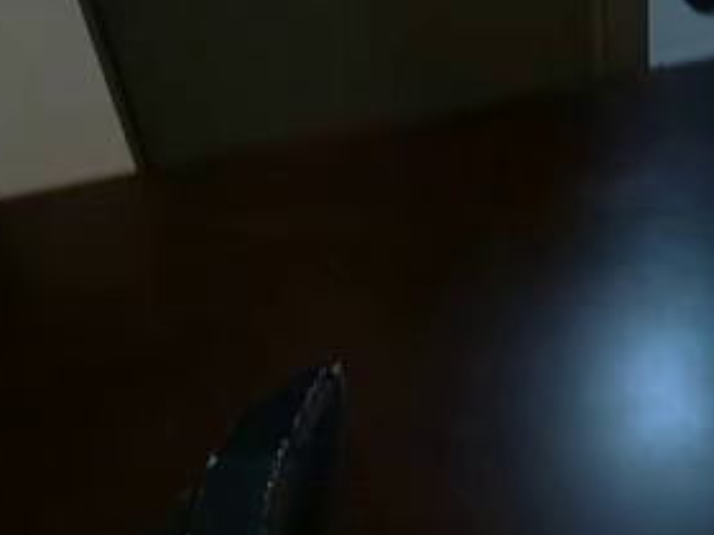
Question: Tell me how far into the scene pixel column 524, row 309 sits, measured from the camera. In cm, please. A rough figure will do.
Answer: 41

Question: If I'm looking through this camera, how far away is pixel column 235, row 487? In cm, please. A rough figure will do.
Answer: 9

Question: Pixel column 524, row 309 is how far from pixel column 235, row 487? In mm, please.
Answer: 333

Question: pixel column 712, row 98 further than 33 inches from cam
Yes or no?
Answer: No.

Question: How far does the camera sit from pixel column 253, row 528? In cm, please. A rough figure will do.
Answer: 8

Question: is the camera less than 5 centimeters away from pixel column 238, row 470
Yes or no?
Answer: No.

